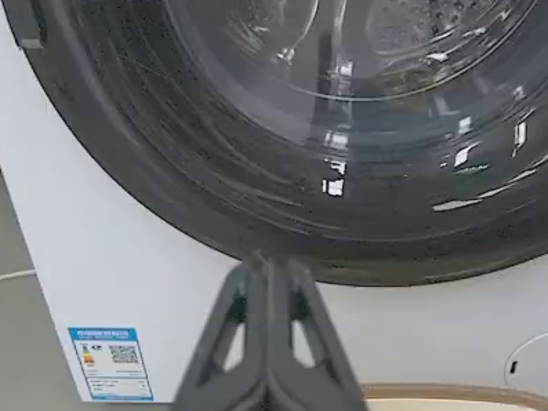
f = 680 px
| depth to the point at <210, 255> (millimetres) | 590 |
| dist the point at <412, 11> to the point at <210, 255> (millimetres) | 261 |
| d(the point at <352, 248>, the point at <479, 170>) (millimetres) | 110 |
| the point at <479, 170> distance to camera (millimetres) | 483 |
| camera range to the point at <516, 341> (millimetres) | 620 |
